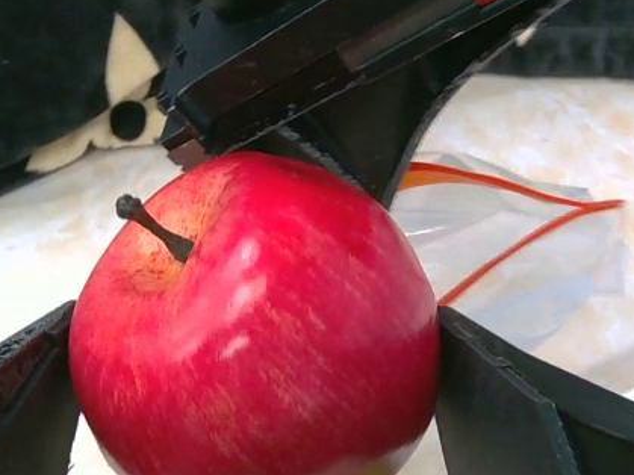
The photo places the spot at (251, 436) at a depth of 0.10 m.
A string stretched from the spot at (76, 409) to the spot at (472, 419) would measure 0.09 m.
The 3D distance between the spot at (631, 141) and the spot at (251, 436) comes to 0.49 m.
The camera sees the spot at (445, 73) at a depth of 0.15 m.
